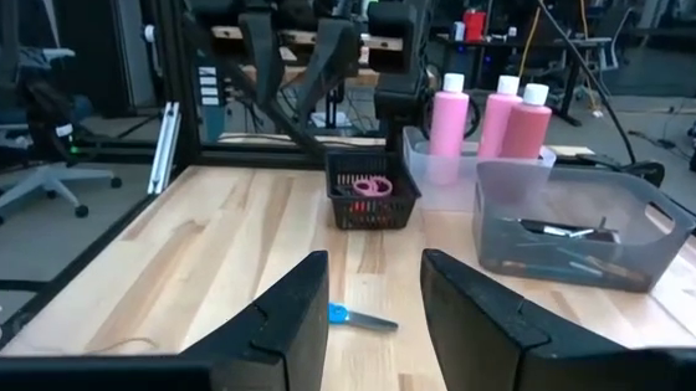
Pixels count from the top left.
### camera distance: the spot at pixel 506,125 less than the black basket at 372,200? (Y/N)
N

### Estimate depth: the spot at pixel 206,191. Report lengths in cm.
Roughly 59.8 cm

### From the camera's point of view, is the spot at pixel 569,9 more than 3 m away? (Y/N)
Y

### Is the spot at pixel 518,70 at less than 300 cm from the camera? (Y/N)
N

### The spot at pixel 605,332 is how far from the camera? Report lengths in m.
Roughly 0.362 m

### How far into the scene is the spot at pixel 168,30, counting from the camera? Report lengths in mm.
Roughly 595 mm

